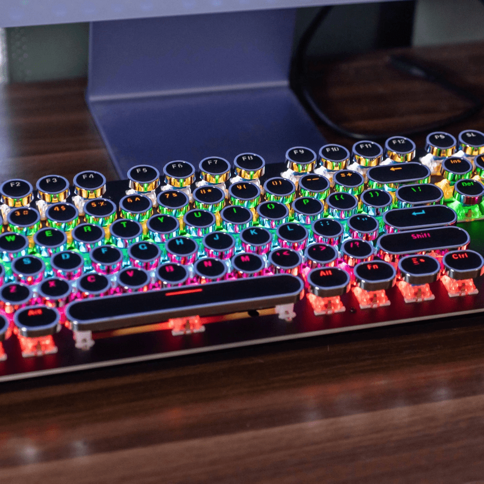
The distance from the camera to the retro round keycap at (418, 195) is 58.7 cm.
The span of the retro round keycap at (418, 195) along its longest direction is 2.6 cm.
